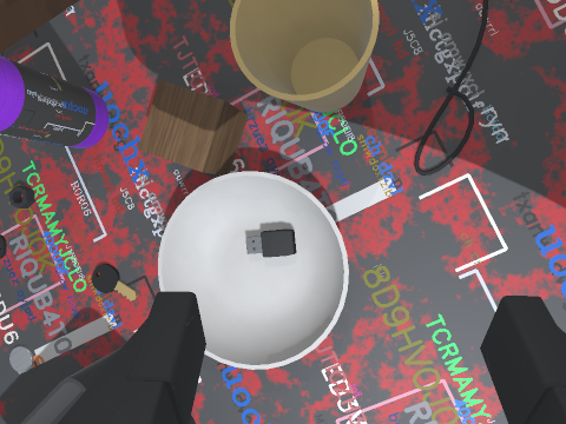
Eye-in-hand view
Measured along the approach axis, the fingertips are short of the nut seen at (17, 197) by 22 cm.
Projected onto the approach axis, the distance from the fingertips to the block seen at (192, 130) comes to 18 cm.
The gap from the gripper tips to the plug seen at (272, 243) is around 20 cm.
